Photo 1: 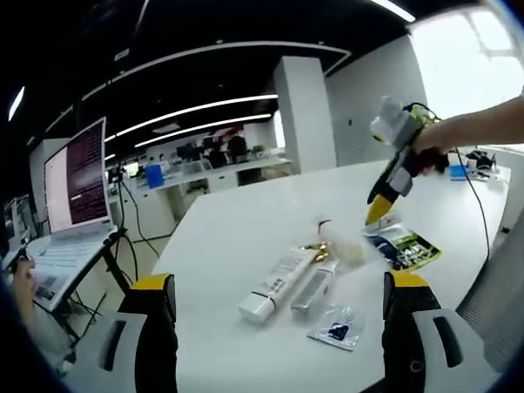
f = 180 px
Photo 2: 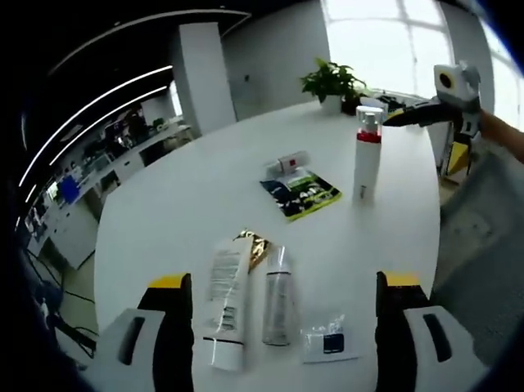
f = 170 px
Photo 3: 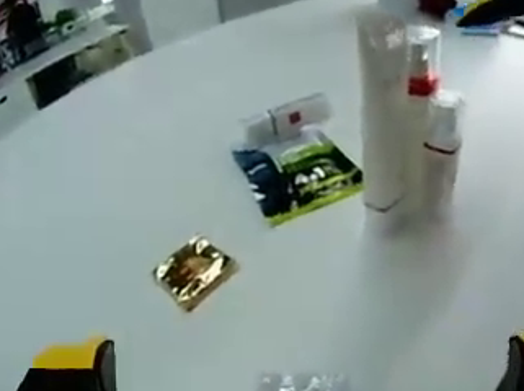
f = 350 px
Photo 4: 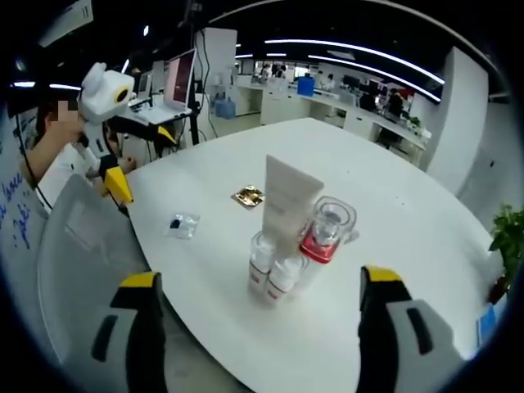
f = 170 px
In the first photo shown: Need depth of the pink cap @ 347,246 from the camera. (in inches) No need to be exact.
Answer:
14
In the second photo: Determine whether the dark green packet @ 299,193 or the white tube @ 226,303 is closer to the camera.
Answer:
white tube
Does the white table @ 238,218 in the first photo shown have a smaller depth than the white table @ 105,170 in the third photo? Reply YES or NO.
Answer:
NO.
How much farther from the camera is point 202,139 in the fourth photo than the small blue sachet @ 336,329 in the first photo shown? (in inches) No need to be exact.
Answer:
75
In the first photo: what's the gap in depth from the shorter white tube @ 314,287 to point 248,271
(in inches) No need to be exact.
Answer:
4
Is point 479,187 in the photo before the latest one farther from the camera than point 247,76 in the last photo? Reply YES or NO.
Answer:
NO.
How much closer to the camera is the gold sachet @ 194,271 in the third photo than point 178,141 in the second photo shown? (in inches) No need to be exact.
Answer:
94
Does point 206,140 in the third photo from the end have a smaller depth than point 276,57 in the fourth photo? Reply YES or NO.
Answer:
YES.
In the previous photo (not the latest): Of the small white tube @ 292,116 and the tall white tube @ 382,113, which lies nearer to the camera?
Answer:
tall white tube
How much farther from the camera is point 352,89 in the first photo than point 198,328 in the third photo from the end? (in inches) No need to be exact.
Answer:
99
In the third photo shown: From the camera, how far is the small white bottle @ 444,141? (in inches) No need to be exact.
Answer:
9
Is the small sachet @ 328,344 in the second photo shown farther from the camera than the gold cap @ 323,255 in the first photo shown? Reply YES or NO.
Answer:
NO.
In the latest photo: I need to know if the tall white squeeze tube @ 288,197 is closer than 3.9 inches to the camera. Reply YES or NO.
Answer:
NO.
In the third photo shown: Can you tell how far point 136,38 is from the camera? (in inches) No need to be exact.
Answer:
101
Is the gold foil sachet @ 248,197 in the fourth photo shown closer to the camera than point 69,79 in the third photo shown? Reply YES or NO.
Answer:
YES.
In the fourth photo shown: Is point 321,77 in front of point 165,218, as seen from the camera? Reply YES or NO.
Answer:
NO.
